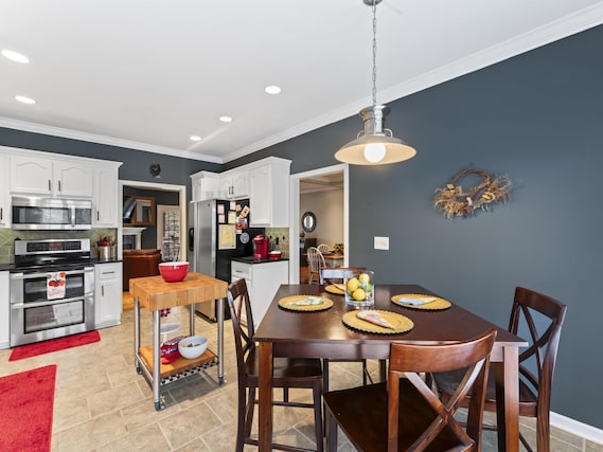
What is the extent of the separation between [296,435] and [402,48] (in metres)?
2.91

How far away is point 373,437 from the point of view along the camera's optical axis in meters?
1.09

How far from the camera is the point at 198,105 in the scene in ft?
10.3

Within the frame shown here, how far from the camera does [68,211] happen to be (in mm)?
3657

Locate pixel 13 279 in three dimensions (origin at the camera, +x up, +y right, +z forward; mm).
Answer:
(-596, -3192, 3066)

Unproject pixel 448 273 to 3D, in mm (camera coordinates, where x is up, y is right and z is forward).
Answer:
(-414, 1287, 2469)

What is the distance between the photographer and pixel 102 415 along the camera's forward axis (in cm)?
203

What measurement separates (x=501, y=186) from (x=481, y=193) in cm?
14

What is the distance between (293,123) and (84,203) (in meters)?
3.01

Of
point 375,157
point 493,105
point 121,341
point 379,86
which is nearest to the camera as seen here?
point 375,157

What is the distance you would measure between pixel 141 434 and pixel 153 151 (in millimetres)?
4083

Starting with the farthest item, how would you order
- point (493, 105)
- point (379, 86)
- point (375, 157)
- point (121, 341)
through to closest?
point (121, 341), point (379, 86), point (493, 105), point (375, 157)

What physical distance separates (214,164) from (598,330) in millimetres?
5389

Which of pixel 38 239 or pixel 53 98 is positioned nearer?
pixel 53 98

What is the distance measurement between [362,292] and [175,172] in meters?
4.34

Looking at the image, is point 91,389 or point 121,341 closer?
point 91,389

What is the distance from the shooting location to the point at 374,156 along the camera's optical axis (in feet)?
6.08

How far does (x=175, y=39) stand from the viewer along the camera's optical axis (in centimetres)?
204

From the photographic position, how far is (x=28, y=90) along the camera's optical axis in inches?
109

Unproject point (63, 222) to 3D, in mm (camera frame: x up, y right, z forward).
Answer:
(45, -3107, 3616)

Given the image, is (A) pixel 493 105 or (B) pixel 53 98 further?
(B) pixel 53 98

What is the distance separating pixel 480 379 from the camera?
105cm

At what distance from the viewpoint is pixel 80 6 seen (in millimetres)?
1732
